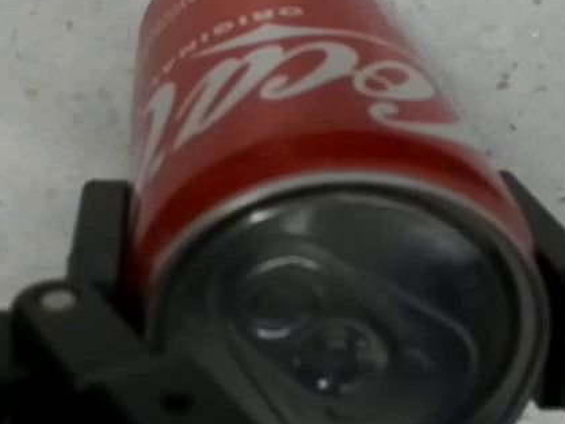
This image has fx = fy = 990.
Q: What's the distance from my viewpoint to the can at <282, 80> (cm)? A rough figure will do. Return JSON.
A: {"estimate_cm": 15}
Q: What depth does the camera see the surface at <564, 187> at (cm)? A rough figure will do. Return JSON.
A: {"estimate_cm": 24}
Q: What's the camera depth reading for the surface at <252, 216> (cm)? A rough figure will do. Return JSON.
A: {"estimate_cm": 13}
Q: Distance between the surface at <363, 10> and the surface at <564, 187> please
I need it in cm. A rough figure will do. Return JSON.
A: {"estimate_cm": 9}
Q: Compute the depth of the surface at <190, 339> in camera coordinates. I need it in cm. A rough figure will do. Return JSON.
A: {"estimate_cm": 14}
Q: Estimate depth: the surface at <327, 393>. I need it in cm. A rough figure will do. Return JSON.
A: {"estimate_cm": 14}
